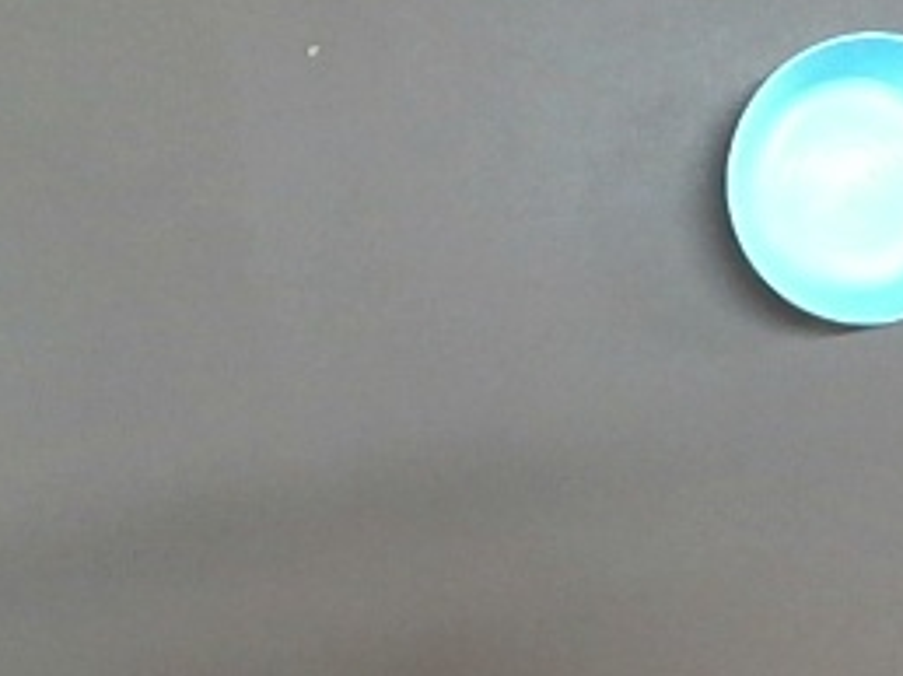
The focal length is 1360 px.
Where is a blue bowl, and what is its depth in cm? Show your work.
Position in the image: (869, 169)
Endpoints: (869, 33), (869, 323)
Size in the image = 323 − 33 = 290 px
Real size ≈ 12.2 cm
Depth = focal length × real size ÷ size in the image = 1360 × 12.2 ÷ 290 = 57.2 cm
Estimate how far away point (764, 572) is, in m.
0.628
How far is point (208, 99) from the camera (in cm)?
59.6
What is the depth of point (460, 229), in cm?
60.5
